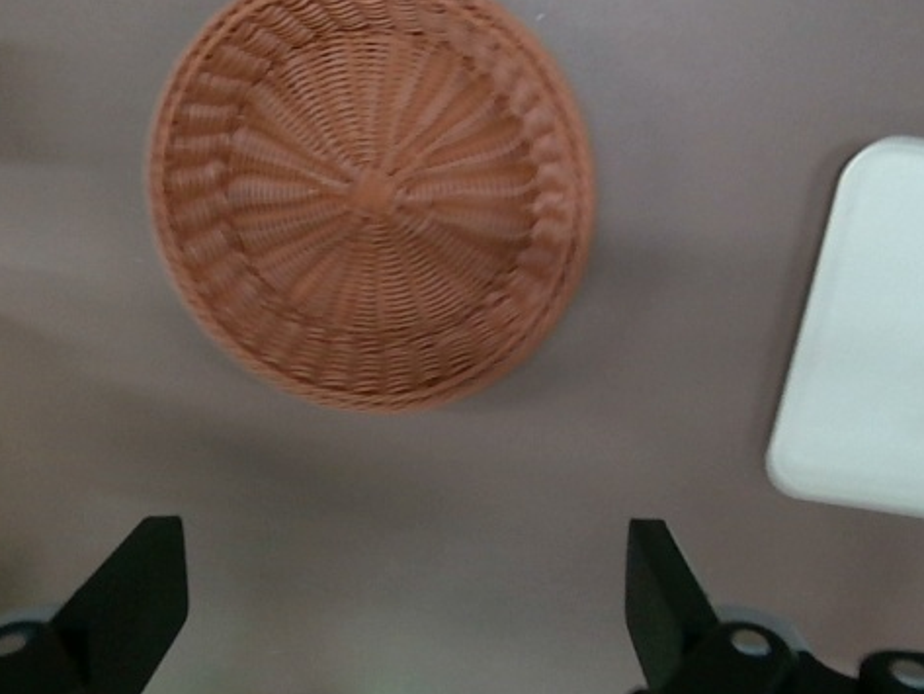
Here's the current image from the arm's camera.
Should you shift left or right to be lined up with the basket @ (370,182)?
left
